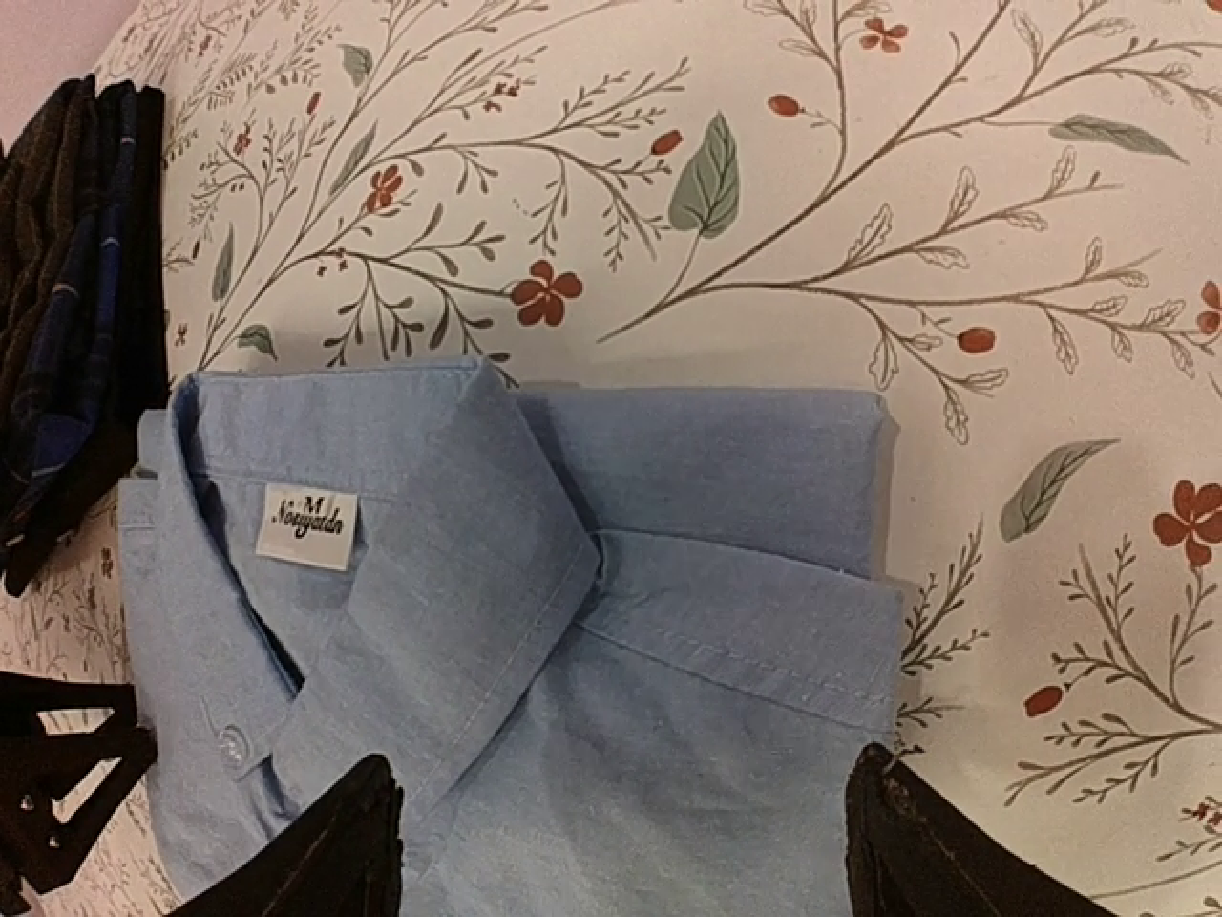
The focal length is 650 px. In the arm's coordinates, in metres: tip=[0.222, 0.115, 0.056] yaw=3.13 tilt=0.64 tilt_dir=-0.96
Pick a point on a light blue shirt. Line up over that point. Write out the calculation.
Light blue shirt: at (608, 635)
Going straight down, the gripper lands at: (674, 736)
Gap right in the picture ≈ -0.015 m
Gap up in the picture ≈ 0.019 m
Picture right, in the arm's axes = (cos(yaw), sin(yaw)) = (cos(3.13), sin(3.13)) = (-1.000, 0.012)
Picture up, in the arm's axes = (-sin(yaw), cos(yaw)) = (-0.012, -1.000)
Move = gap right * picture right + gap up * picture up = -0.015 * (-1.000, 0.012) + 0.019 * (-0.012, -1.000) = (0.015, -0.019) m
New position = tip + move = (0.222, 0.115) + (0.015, -0.019) = (0.237, 0.096) m
Length of the move = sqrt(0.015^2 + (-0.019)^2) = 0.024 m
Lined up already (within 0.02 m)? 0.024 >= 0.02, so no
